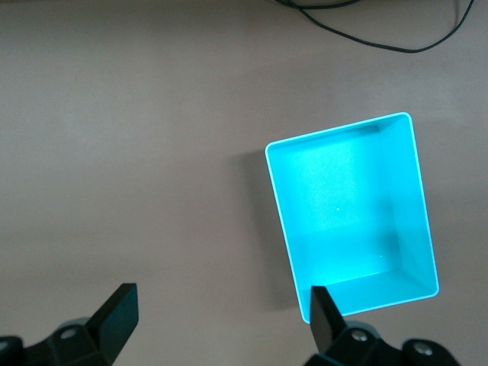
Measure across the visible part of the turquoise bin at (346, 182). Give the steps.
Actual size ≈ 25.4 cm
Edge pixels: (283, 233), (425, 202)
Size in pixels = √((425 − 283)² + (233 − 202)²) = 145 px
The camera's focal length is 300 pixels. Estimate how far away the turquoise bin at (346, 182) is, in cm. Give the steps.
Depth = focal length × actual size / size in pixels = 300 × 25.4 / 145 = 52.6 cm
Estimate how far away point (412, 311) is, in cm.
61.0
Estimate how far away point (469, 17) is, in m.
0.546
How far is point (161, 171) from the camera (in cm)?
57.8
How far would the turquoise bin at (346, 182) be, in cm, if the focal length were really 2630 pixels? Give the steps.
Depth = focal length × actual size / size in pixels = 2630 × 25.4 / 145 = 460.7 cm
